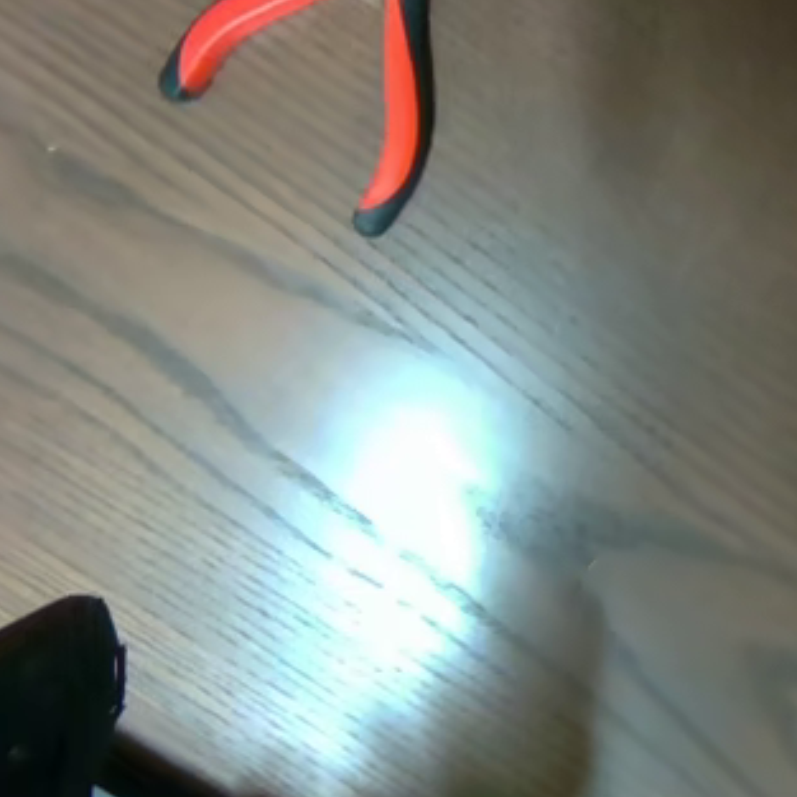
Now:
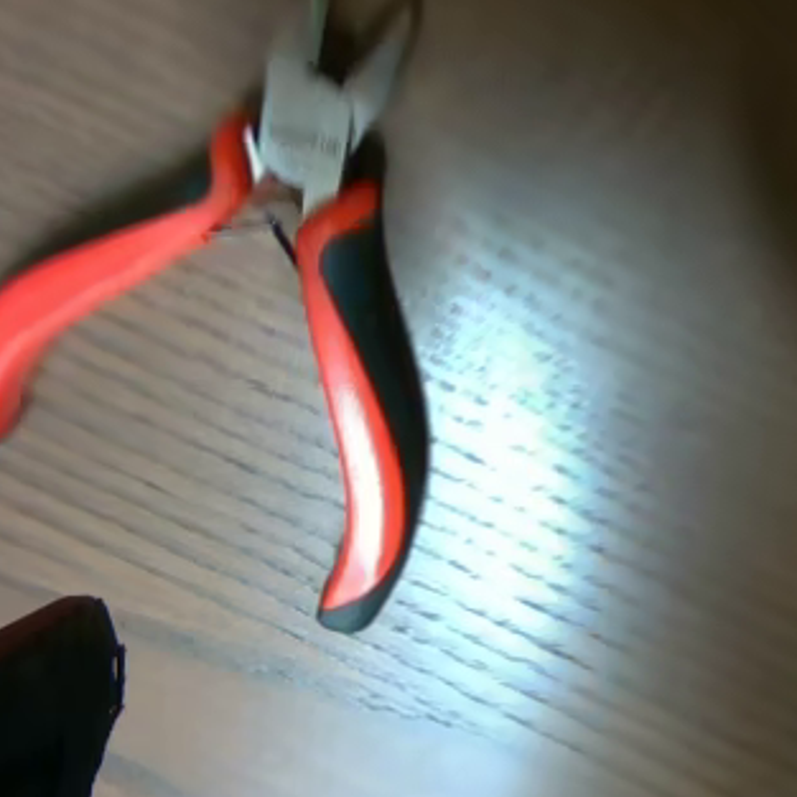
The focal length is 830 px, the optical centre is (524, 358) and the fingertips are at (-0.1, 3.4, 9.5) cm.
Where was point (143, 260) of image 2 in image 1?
out of view
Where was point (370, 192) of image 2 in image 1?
out of view
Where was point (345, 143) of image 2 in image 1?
out of view
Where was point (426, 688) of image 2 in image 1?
[402, 309]
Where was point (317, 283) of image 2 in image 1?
[395, 6]
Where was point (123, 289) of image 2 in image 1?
[294, 5]
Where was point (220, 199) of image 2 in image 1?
out of view
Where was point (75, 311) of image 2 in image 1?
[265, 12]
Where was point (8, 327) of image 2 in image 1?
[224, 17]
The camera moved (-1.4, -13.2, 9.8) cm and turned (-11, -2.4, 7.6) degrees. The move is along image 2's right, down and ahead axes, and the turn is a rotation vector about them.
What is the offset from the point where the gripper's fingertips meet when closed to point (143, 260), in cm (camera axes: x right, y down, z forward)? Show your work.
In image 1: out of view, so can't triangulate
Depth by eye ≈ 12.4 cm
Right of the camera = (x - centre x) * depth / focal length = (143 - 524) * 12.4 / 830 = -5.7 cm
Down from the camera = (y - centre y) * depth / focal length = (260 - 358) * 12.4 / 830 = -1.5 cm
Offset = (right, down, depth) - fingertips = (-5.7, -1.5, 12.4) - (-0.1, 3.4, 9.5) = (-5.6, -4.9, 2.9) cm
If I closed now, would that point be between the fingertips? no
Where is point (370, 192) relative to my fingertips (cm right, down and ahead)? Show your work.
In image 1: out of view, so can't triangulate
Depth by eye ≈ 12.3 cm
Right of the camera = (x - centre x) * depth / focal length = (370 - 524) * 12.3 / 830 = -2.3 cm
Down from the camera = (y - centre y) * depth / focal length = (192 - 358) * 12.3 / 830 = -2.5 cm
Offset = (right, down, depth) - fingertips = (-2.3, -2.5, 12.3) - (-0.1, 3.4, 9.5) = (-2.2, -5.9, 2.8) cm
If I closed now, would that point be between the fingertips? no
